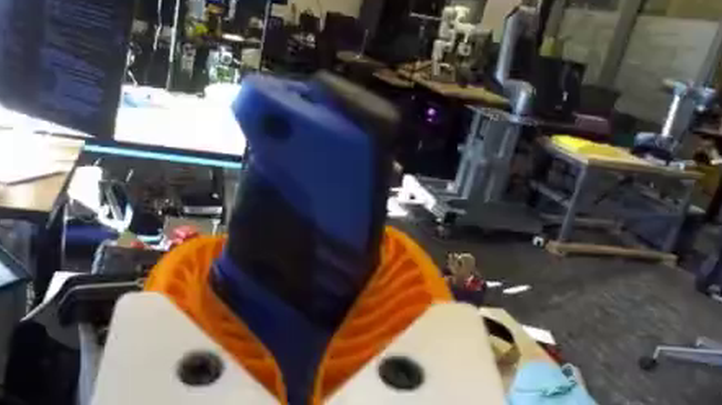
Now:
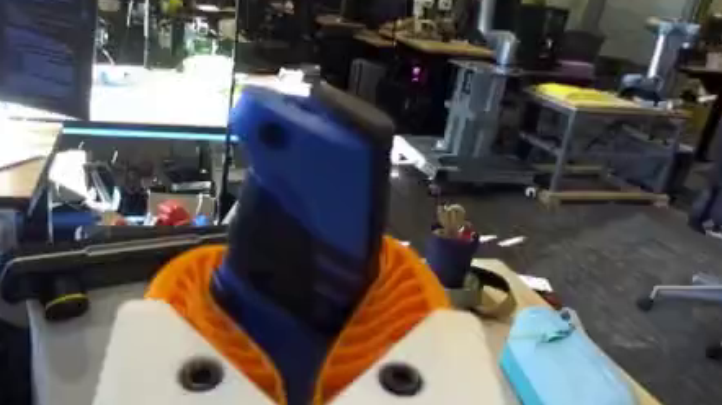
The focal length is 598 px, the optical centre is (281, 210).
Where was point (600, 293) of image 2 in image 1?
[602, 349]
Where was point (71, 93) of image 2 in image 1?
[98, 114]
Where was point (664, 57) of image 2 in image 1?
[678, 118]
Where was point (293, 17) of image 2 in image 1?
[313, 50]
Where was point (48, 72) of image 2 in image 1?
[77, 92]
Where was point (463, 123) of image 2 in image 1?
[474, 168]
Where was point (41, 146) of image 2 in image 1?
[63, 161]
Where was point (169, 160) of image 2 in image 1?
[180, 181]
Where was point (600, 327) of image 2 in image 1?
[600, 384]
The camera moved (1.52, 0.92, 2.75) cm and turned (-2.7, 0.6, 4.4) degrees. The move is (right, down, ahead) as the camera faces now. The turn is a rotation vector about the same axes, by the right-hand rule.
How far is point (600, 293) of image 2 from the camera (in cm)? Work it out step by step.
Match in image 1: (602, 349)
Lens distortion: small
Without the rotation = (602, 349) rotated by (2.7, -0.6, -4.4) degrees = (600, 295)
Parallax in y = 295 - 293 = 2 px, too small to triangulate
Estimated depth ≈ 292.7 cm
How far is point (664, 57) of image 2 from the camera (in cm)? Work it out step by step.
Match in image 1: (678, 118)
Lens distortion: small
Without the rotation = (678, 118) rotated by (2.7, -0.6, -4.4) degrees = (663, 60)
Parallax in y = 60 - 57 = 3 px, too small to triangulate
Estimated depth ≈ 423.8 cm
